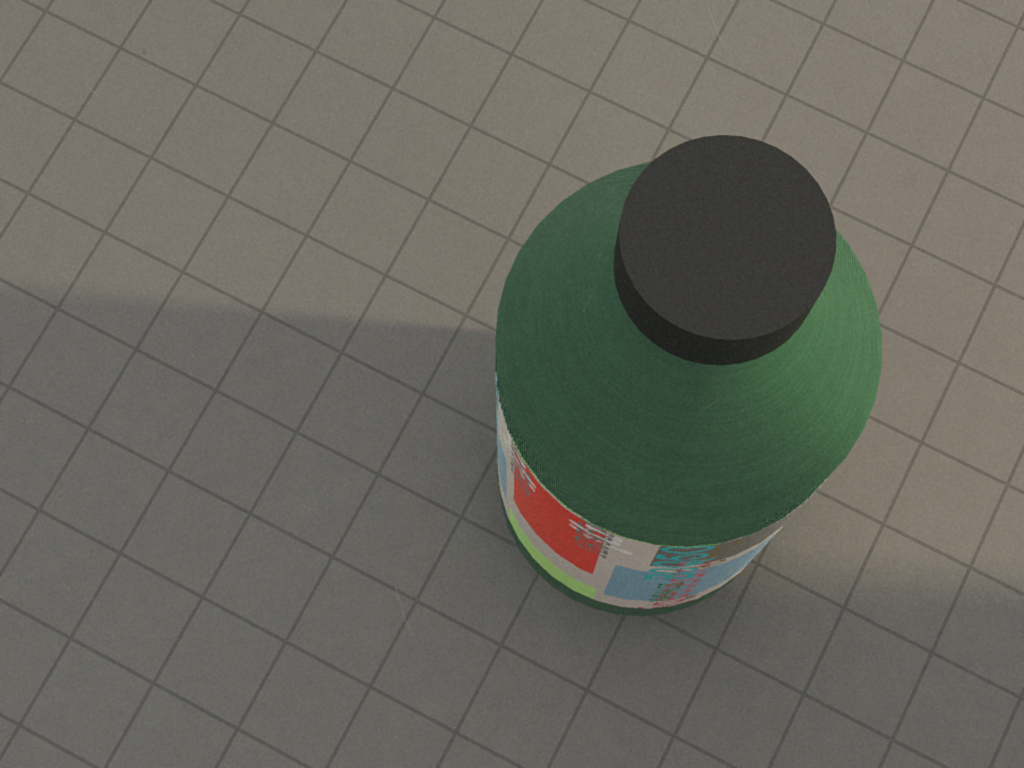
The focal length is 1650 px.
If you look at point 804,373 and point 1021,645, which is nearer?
point 804,373

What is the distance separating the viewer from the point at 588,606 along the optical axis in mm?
380

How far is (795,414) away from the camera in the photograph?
0.255 meters

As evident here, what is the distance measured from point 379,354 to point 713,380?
0.536 feet

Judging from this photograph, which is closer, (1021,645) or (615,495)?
(615,495)

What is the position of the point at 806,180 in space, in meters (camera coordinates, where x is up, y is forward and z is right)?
(0.028, 0.230, 0.041)

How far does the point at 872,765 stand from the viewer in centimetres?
37.1

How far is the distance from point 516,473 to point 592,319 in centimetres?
6.4

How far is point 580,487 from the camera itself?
268 millimetres

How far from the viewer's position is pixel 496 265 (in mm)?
401

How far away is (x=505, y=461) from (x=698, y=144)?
0.106m

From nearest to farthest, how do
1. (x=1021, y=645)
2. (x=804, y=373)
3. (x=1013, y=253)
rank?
(x=804, y=373) → (x=1021, y=645) → (x=1013, y=253)

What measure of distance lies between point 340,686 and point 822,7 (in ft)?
0.679

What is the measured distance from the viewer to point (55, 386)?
0.393 meters

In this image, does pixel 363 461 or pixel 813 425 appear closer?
pixel 813 425

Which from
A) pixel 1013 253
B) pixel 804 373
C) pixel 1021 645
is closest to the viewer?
pixel 804 373

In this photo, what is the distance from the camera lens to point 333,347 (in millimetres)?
396

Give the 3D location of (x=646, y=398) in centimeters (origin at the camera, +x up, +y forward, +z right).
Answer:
(-0.2, 25.0, 2.0)

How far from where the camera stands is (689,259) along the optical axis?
0.744ft

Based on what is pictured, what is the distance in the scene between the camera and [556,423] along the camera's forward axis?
265 millimetres

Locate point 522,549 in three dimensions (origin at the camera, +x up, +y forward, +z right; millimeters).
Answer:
(-38, 377, 2)

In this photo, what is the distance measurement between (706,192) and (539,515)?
0.335ft

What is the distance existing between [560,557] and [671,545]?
0.186ft
